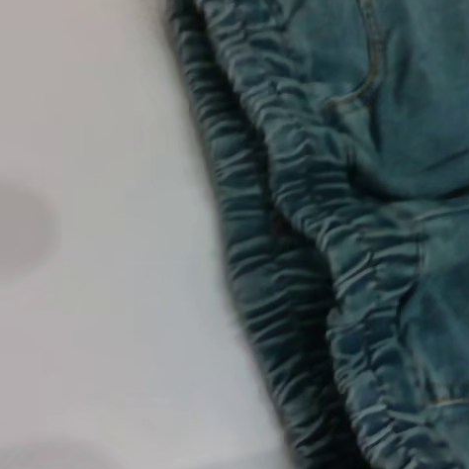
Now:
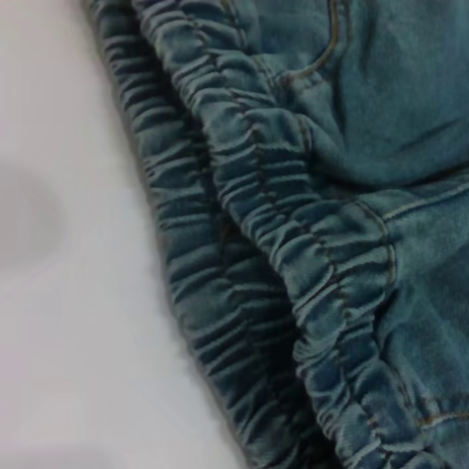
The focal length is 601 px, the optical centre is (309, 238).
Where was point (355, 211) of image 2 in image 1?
[389, 212]
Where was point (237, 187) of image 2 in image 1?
[289, 189]
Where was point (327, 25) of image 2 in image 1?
[366, 60]
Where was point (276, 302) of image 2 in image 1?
[317, 287]
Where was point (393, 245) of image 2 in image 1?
[421, 243]
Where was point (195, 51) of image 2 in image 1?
[260, 77]
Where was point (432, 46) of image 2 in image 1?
[457, 82]
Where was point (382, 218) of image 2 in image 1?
[412, 219]
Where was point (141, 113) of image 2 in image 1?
[214, 125]
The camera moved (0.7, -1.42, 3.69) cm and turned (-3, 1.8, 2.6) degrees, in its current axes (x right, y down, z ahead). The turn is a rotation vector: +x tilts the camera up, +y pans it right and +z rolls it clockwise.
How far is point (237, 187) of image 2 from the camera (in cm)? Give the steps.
Same point in image 1: (289, 189)
Lens distortion: small
Corrected for the turn = (289, 189) rotated by (3, -1.8, -2.6) degrees = (267, 158)
Parallax in x = 267 − 237 = 30 px
Pixels from centre = 267 − 309 = -42 px
Depth = (focal length × move right − pixels from centre × move ahead) / parallax = (601 × 0.7 − (-42) × 3.69) / 30 = (420.7 − (-154.98)) / 30 = 575.68 / 30 = 19.2 cm
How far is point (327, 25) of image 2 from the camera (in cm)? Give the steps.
Same point in image 1: (366, 60)
Lens distortion: small
Corrected for the turn = (366, 60) rotated by (3, -1.8, -2.6) degrees = (339, 24)
Parallax in x = 339 − 327 = 12 px
Pixels from centre = 339 − 309 = 30 px
Depth = (focal length × move right − pixels from centre × move ahead) / parallax = (601 × 0.7 − 30 × 3.69) / 12 = (420.7 − 110.7) / 12 = 310 / 12 = 25.8 cm
